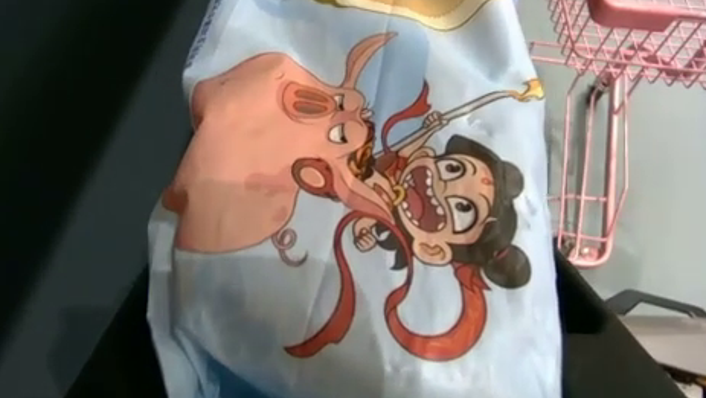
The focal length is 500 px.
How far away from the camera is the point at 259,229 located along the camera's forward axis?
0.081 m

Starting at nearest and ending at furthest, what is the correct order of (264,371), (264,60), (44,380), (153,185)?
(264,371) < (264,60) < (44,380) < (153,185)

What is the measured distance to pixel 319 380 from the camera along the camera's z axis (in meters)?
0.073

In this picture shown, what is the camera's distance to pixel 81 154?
19.7 centimetres

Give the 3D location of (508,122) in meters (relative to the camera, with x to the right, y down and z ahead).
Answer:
(0.027, -0.013, 0.092)

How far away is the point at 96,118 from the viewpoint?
20.7 centimetres

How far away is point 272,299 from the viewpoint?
7.6cm

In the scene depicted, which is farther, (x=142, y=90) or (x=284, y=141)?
(x=142, y=90)

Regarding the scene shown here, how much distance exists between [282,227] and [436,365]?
31 mm

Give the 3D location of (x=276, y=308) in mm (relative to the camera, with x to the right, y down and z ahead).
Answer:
(-12, 17, 76)

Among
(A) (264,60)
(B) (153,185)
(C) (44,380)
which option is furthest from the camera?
(B) (153,185)

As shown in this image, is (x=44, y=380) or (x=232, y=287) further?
(x=44, y=380)

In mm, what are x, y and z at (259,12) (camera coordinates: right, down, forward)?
(-21, -41, 111)

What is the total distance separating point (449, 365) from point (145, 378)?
48 mm

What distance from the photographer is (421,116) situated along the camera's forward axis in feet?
0.304

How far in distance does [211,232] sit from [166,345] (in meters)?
0.019

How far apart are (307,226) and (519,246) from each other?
34 millimetres

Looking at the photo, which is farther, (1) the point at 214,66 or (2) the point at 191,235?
(1) the point at 214,66

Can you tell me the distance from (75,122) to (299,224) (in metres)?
0.167

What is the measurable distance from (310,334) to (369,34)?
61 mm

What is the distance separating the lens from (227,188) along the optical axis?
0.084 m

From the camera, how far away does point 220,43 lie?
10.7cm

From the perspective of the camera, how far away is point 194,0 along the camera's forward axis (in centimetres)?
24.7
